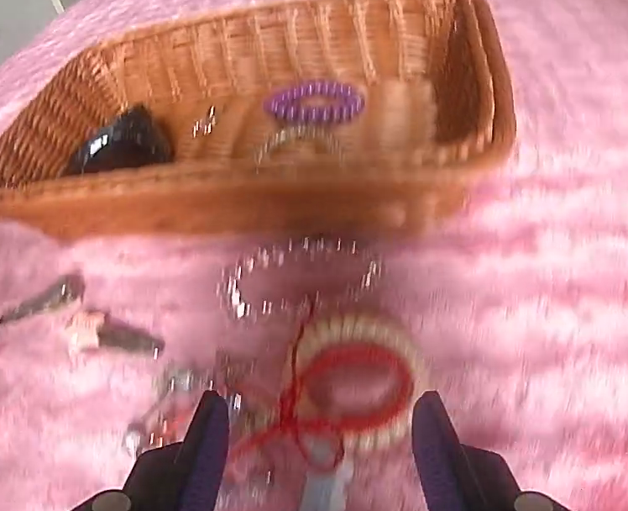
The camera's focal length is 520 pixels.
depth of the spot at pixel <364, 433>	6.8 inches
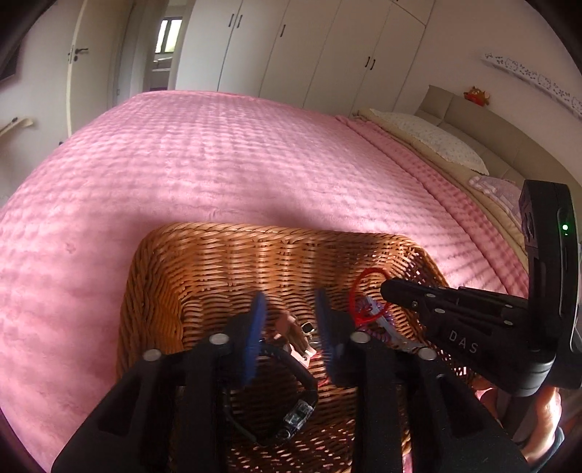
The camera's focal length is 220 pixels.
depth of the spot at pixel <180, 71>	47.7 inches
